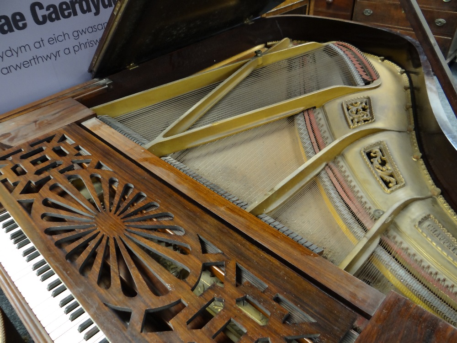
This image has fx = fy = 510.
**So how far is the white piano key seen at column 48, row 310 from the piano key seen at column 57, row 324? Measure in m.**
0.05 m

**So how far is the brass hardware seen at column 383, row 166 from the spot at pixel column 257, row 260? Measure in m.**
0.66 m

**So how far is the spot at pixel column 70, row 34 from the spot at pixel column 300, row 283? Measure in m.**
1.36 m

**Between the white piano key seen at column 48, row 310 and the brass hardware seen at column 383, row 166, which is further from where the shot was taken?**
The brass hardware

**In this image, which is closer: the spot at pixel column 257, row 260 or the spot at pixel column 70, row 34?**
The spot at pixel column 257, row 260

